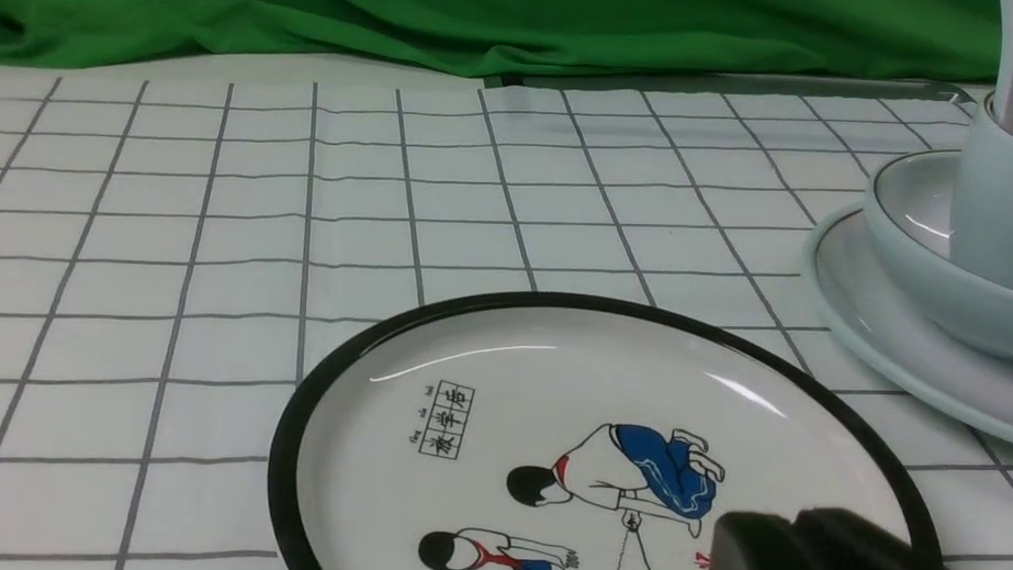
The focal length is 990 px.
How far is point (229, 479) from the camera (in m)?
0.311
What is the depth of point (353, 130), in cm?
52.5
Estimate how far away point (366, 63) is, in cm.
60.1
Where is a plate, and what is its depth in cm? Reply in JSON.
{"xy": [524, 439], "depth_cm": 32.4}
